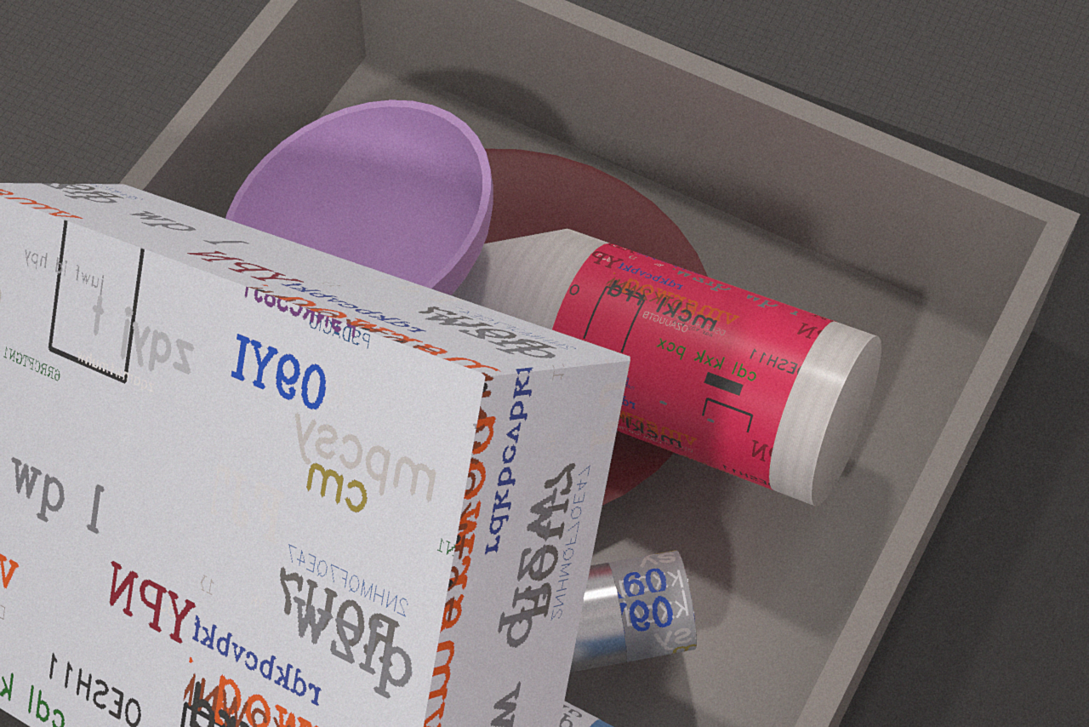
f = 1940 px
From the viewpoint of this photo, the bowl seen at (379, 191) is 69.9 cm away.
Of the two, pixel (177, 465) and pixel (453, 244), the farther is pixel (453, 244).
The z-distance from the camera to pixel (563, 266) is 65.8 cm.
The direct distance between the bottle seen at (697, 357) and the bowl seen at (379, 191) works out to 14.0 cm.
